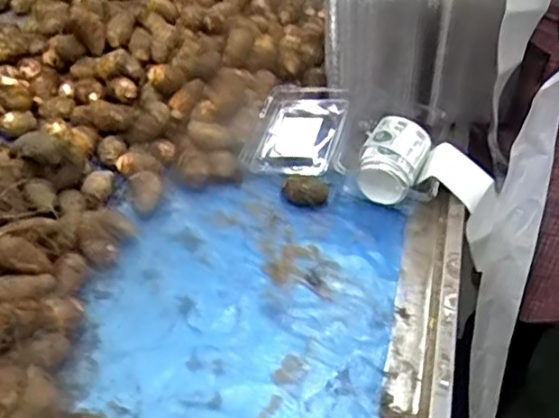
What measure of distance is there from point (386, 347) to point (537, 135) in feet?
1.125

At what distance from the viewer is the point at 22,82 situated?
37.22 inches

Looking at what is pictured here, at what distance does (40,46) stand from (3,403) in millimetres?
602

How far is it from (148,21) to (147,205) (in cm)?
31.9

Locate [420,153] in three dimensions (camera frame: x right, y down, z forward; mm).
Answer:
(174, -68, 796)

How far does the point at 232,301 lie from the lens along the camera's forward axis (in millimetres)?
710

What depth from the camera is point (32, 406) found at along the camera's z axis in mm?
527

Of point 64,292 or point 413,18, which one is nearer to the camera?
point 64,292

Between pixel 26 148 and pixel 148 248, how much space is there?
0.607ft

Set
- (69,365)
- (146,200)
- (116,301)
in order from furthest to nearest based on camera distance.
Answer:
(146,200) > (116,301) > (69,365)

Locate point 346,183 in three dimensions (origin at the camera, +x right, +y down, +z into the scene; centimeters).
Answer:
(8.6, -3.3, 82.4)

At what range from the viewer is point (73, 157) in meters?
0.776

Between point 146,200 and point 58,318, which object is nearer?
point 58,318

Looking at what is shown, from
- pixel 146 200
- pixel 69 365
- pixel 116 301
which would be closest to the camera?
pixel 69 365

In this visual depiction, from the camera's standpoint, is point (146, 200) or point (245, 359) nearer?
point (245, 359)

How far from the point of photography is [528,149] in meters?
0.810

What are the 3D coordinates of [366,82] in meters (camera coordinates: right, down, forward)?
(0.118, -0.172, 0.879)

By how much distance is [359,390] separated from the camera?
2.084ft

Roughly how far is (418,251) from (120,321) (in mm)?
358

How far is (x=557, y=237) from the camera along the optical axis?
0.930 metres

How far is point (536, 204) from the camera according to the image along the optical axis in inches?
32.98

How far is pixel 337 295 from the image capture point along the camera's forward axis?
2.380ft

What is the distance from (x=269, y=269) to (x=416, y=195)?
200mm
